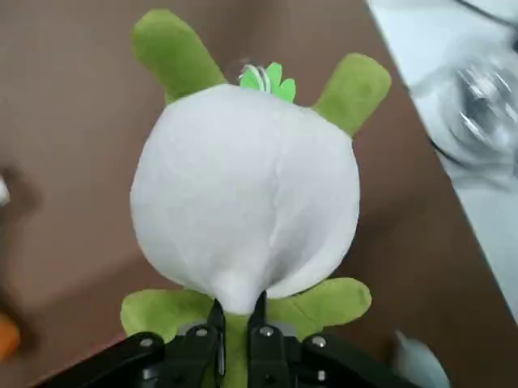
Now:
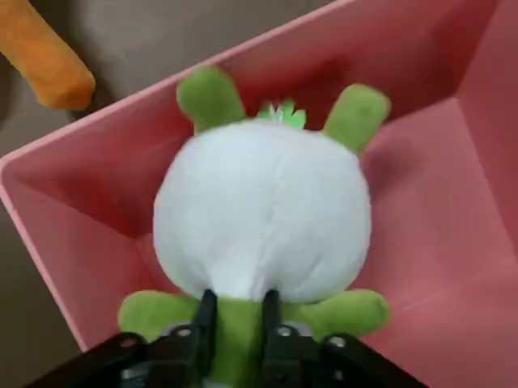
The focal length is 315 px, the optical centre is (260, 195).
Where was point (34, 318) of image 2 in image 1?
out of view
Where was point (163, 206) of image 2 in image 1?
moved
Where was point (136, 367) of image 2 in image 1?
on the gripper
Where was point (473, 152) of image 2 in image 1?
hidden
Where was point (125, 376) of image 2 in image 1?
on the gripper
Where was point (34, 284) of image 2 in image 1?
out of view
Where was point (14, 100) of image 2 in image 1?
out of view
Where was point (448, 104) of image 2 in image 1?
hidden
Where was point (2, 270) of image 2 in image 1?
out of view
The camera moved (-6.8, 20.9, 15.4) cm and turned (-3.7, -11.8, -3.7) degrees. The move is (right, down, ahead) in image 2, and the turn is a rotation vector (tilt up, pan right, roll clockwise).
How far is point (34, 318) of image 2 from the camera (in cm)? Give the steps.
Match in image 1: out of view, so can't triangulate
Depth ≈ 28.5 cm
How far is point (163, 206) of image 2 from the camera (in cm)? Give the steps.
Match in image 1: it moved, so can't triangulate
Depth ≈ 14.9 cm
